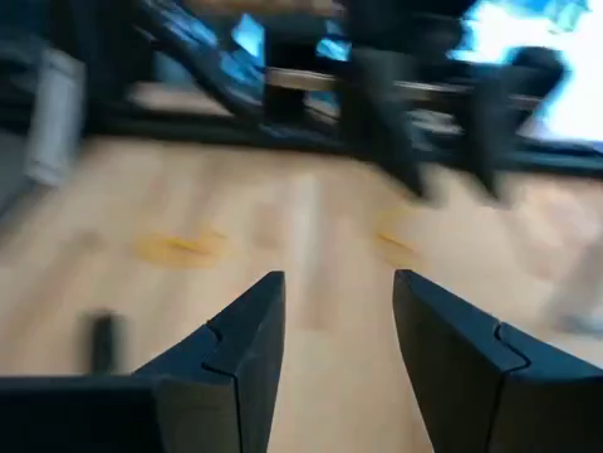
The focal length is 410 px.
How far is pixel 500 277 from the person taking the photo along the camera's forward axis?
0.39 meters

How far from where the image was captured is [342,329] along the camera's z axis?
0.33m

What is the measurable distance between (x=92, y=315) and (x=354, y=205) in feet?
0.92

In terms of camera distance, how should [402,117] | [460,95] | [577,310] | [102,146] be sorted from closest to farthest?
[402,117] → [460,95] → [577,310] → [102,146]

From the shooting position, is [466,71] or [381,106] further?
[466,71]

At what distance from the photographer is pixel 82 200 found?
44.0 cm

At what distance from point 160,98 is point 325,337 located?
0.46m

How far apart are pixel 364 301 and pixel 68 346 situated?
23.5 centimetres

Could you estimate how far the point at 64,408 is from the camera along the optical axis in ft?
0.11

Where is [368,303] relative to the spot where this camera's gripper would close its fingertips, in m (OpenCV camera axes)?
(0.046, 0.049, 0.245)

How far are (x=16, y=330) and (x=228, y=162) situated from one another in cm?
28.7

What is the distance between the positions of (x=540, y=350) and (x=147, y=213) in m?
0.42

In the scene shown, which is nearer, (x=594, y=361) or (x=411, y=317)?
(x=411, y=317)

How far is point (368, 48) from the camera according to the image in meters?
0.21

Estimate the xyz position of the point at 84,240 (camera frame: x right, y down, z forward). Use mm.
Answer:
(-207, 14, 393)

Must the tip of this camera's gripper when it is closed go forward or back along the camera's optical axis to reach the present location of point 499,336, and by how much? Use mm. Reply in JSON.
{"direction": "back", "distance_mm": 39}

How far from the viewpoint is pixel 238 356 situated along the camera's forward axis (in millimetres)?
63

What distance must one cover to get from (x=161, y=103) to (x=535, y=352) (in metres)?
0.61

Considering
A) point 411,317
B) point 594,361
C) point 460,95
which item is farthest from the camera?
point 594,361

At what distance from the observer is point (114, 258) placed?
0.38m

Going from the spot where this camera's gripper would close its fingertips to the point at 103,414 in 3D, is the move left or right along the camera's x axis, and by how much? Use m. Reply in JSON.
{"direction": "left", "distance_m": 0.029}

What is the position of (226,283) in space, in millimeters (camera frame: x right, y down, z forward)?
(-66, 50, 363)

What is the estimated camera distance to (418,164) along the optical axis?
0.617ft

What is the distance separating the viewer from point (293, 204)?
1.504ft

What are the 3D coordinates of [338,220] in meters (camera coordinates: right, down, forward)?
(0.040, -0.006, 0.441)

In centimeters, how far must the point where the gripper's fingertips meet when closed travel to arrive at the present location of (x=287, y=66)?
13.9

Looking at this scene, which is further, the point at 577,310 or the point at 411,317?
the point at 577,310
